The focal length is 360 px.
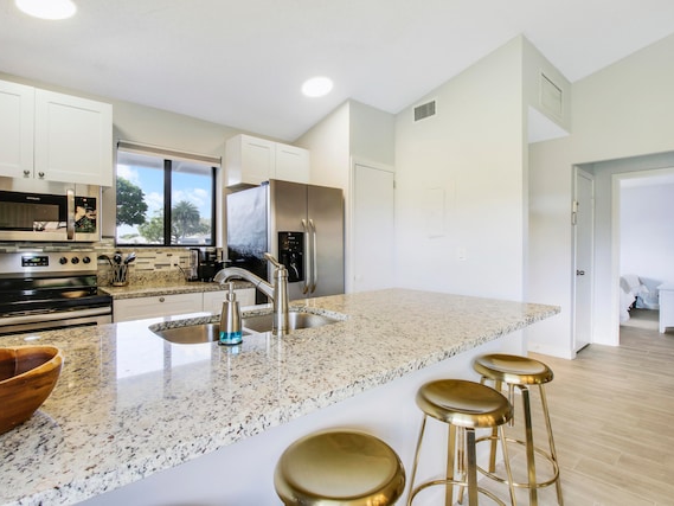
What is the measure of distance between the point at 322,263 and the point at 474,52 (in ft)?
7.21

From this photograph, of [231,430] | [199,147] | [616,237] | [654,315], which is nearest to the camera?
[231,430]

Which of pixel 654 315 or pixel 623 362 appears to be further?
pixel 654 315

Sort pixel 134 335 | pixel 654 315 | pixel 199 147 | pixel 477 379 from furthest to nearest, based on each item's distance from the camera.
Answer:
pixel 654 315 → pixel 199 147 → pixel 477 379 → pixel 134 335

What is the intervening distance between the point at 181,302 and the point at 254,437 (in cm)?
197

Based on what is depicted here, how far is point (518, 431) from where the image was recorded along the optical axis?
239 centimetres

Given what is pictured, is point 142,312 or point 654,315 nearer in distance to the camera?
point 142,312

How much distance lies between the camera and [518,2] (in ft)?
8.28

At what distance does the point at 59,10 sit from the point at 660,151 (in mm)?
4687

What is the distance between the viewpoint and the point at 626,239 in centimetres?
708

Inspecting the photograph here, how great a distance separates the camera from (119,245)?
3.03 metres

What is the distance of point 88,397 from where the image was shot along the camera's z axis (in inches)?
28.5

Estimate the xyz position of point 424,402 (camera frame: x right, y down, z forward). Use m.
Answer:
(0.31, 0.54, 1.30)

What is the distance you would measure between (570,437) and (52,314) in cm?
329

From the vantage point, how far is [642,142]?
11.2ft

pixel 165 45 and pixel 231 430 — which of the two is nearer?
pixel 231 430

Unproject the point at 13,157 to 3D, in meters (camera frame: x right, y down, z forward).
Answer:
(-2.06, -0.61, 2.22)

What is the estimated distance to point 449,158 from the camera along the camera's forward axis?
3402mm

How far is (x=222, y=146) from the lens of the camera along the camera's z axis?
11.5 ft

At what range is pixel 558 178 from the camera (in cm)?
400

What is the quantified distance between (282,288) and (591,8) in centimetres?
313

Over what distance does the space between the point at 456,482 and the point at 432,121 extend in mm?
3098

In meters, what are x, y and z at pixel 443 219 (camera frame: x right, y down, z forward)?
(1.02, -0.32, 3.46)
